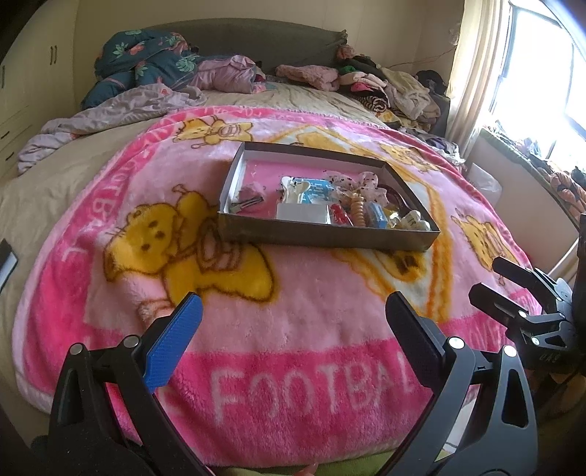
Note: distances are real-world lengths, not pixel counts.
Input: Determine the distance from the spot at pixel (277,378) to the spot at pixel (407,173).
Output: Close to 0.547 m.
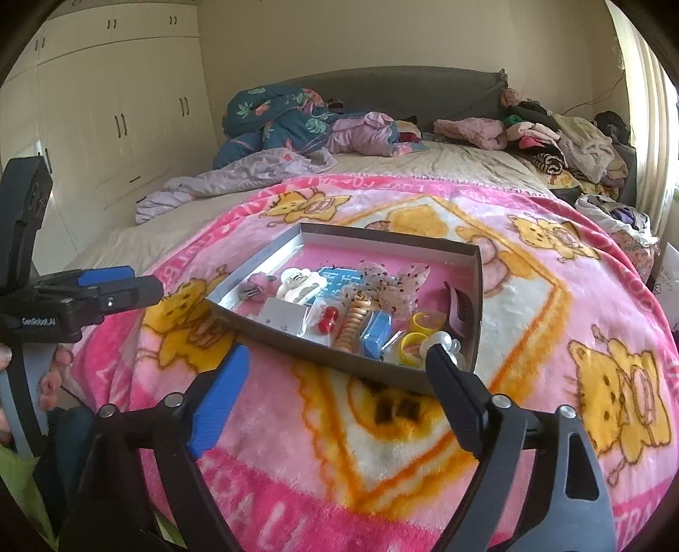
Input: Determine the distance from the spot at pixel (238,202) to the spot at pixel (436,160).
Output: Close to 0.852 m.
